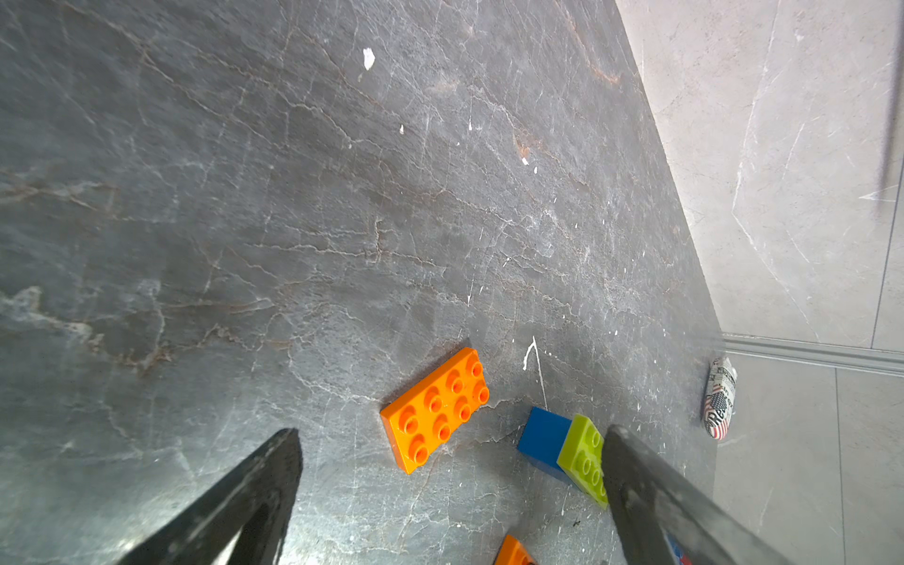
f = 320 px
the orange oblong brick @ (428, 413) width (real): 0.031 meters
object length the orange oblong brick @ (428, 413): 0.064 meters
distance from camera to the blue brick @ (544, 434): 0.222 meters
